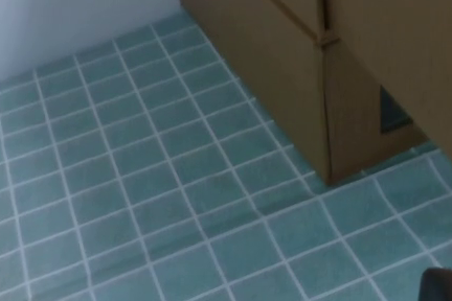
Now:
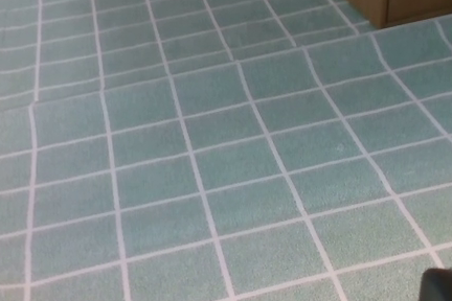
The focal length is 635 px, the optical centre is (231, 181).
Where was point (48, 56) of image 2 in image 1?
[29, 234]
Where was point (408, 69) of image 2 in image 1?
[356, 234]
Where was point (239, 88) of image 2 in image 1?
[213, 269]
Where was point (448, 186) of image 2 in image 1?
out of view
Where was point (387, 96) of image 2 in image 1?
[342, 270]
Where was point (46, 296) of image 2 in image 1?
out of view
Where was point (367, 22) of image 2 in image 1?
[314, 173]
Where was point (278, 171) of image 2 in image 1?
out of view
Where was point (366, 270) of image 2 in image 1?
out of view
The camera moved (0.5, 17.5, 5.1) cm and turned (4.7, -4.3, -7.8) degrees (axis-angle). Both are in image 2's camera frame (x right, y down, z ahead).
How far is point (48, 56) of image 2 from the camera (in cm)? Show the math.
Same point in image 1: (29, 234)
Lens distortion: small
Corrected for the turn = (29, 234) rotated by (-4.7, 4.3, 7.8) degrees = (70, 261)
Parallax in y = 261 - 56 = 205 px
Pixels from centre = 261 - 181 = 80 px
Depth = (focal length · move down - pixels from centre · move ahead) / parallax = (635 · 17.5 - 80 · 5.1) / 205 = (11112.5 - 408) / 205 = 10704.5 / 205 = 52.2 cm
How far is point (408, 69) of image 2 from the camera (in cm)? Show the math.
Same point in image 1: (356, 234)
Lens distortion: small
Corrected for the turn = (356, 234) rotated by (-4.7, 4.3, 7.8) degrees = (396, 309)
Parallax in y = 309 - 69 = 240 px
Pixels from centre = 309 - 181 = 128 px
Depth = (focal length · move down - pixels from centre · move ahead) / parallax = (635 · 17.5 - 128 · 5.1) / 240 = (11112.5 - 652.8) / 240 = 10459.7 / 240 = 43.6 cm
